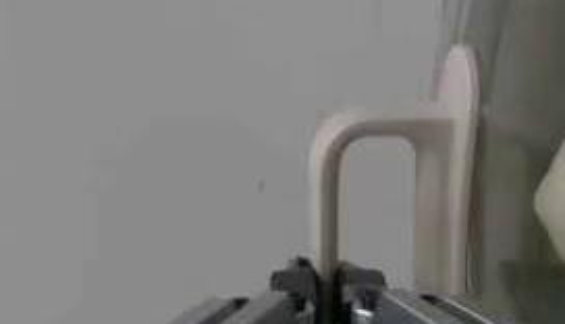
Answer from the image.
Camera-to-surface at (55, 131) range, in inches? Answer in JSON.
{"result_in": 20}
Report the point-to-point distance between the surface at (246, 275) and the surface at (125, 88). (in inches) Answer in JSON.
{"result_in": 7}
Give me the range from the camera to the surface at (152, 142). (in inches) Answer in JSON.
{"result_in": 20}
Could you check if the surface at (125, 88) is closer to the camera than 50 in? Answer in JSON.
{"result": true}
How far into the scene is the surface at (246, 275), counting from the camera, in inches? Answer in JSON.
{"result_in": 21}
